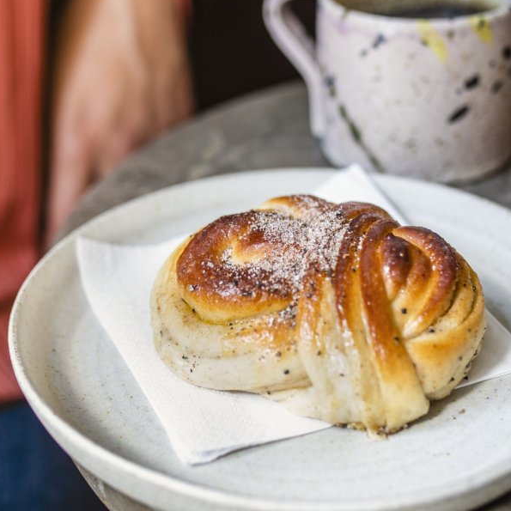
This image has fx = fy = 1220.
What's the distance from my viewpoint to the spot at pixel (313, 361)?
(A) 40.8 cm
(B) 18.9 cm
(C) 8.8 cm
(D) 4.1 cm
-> A
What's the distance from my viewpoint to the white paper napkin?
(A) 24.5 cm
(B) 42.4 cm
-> B
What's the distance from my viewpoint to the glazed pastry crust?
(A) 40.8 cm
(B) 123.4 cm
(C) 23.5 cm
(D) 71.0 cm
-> A
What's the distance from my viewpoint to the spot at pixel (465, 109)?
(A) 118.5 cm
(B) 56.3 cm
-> B
